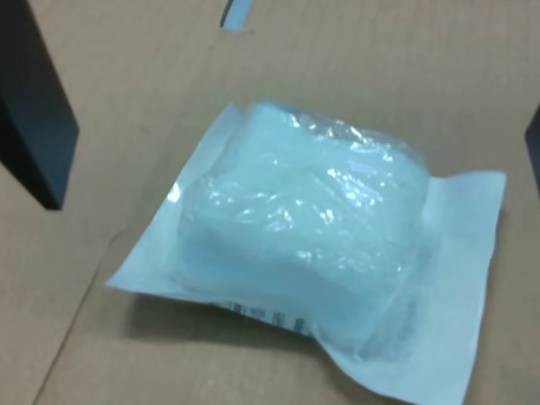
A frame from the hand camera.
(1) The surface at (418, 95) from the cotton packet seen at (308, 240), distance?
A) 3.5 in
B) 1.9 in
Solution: A
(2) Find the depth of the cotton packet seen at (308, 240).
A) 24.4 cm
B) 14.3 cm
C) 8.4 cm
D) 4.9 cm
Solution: B
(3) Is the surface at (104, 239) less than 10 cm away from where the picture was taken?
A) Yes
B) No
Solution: B
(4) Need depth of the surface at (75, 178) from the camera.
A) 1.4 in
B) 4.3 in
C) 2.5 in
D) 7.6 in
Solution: D
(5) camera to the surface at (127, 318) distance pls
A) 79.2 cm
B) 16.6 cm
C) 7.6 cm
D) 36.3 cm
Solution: B
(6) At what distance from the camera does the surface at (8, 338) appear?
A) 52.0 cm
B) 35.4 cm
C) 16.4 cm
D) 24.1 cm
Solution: C
